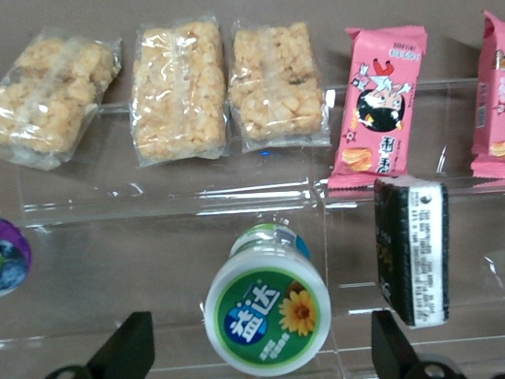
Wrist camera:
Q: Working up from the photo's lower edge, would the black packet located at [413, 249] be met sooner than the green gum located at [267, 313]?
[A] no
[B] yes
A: A
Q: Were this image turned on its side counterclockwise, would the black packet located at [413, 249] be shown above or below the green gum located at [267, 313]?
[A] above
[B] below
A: A
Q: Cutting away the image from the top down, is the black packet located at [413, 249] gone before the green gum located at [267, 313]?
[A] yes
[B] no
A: A
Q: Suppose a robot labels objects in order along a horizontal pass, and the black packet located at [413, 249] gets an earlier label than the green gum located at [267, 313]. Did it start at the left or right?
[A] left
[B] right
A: B
